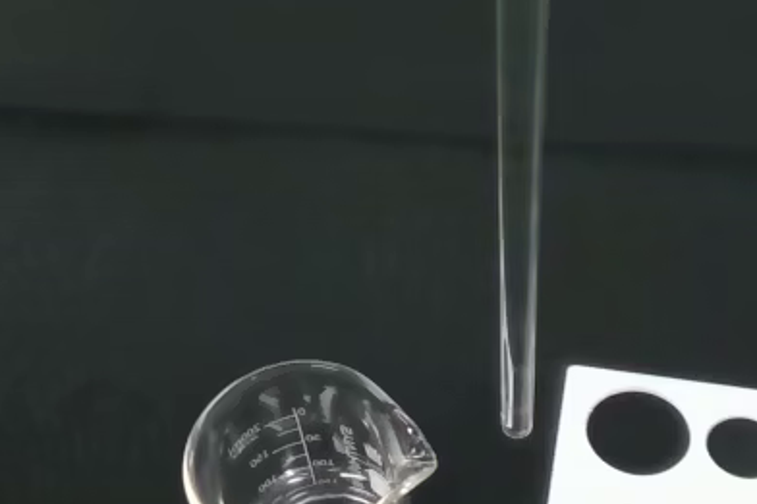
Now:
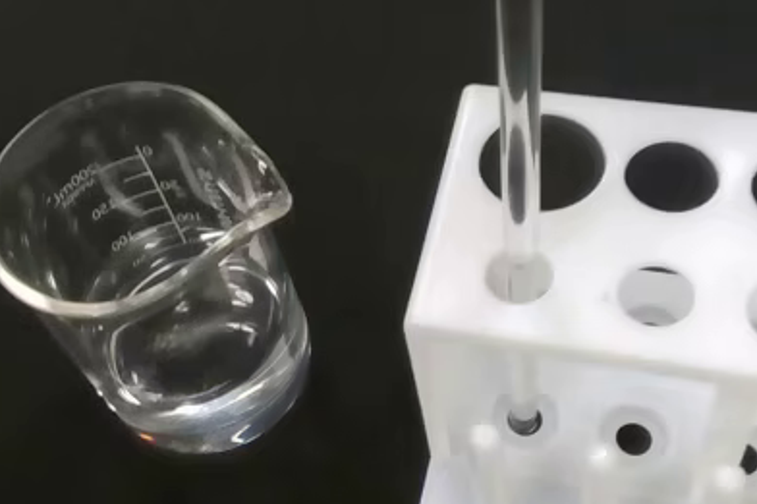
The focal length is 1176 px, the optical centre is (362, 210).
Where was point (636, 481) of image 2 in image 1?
out of view
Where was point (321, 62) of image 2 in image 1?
[415, 320]
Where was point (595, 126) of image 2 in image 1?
[679, 403]
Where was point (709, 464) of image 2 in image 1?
out of view
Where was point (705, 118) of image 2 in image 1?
out of view
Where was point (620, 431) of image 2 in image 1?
out of view
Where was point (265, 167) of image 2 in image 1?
[412, 432]
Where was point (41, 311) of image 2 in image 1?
out of view
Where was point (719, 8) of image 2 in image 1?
[751, 282]
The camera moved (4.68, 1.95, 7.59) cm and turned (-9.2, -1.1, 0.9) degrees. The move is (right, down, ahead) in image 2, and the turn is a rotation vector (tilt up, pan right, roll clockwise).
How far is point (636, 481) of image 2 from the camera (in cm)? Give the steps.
Same point in image 1: out of view, so can't triangulate
Estimated depth ≈ 32.6 cm
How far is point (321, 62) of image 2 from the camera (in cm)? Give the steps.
Same point in image 1: (415, 320)
Lens distortion: small
With the camera's turn undone = (415, 320) rotated by (9.2, 1.1, -0.9) degrees = (438, 130)
Parallax in x = 438 - 321 = 117 px
Pixels from centre = 438 - 362 = 76 px
Depth = (focal length · move right - pixels from centre · move ahead) / parallax = (1176 · 4.68 - 76 · 7.59) / 117 = (5503.68 - 576.84) / 117 = 4926.84 / 117 = 42.1 cm
